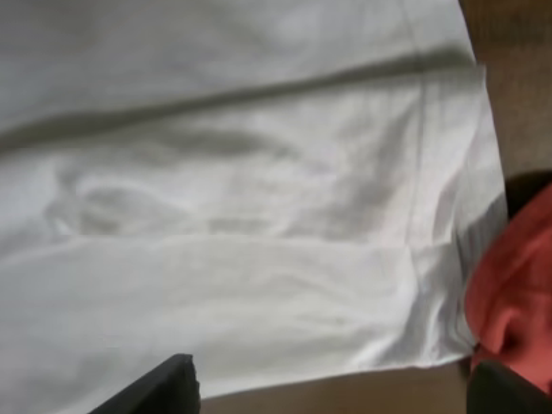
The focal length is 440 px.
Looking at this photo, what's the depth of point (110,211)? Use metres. ~0.216 metres
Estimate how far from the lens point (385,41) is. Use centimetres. ~16.5 centimetres
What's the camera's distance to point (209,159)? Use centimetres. ~19.7 centimetres
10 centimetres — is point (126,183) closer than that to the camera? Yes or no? no
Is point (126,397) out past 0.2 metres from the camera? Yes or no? no
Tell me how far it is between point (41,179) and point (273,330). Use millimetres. ~131 millimetres
